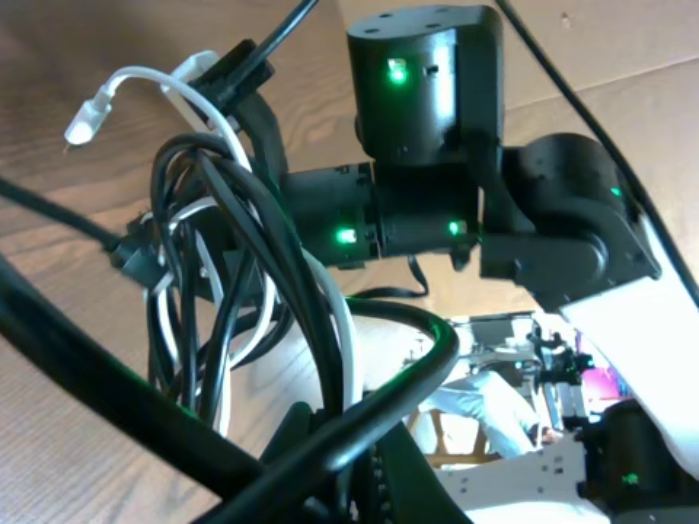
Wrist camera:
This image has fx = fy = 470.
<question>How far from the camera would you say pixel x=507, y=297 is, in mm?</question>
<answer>Roughly 989 millimetres</answer>
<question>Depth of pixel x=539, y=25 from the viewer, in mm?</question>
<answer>Roughly 771 millimetres</answer>
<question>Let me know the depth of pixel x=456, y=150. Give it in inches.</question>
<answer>Roughly 8.6 inches</answer>
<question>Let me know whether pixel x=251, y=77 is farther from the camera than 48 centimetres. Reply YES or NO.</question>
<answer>NO</answer>
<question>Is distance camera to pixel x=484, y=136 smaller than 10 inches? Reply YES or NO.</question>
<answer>YES</answer>
